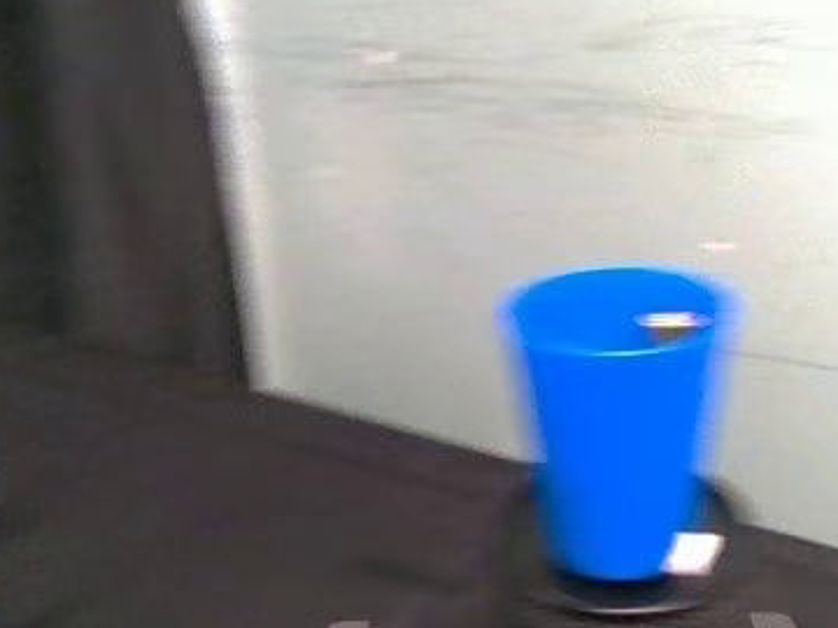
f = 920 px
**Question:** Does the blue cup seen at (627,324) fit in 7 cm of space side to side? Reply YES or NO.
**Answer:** YES

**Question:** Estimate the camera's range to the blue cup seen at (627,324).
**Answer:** 29.0 cm.

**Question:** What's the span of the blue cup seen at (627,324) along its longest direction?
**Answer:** Probably 9.5 cm.

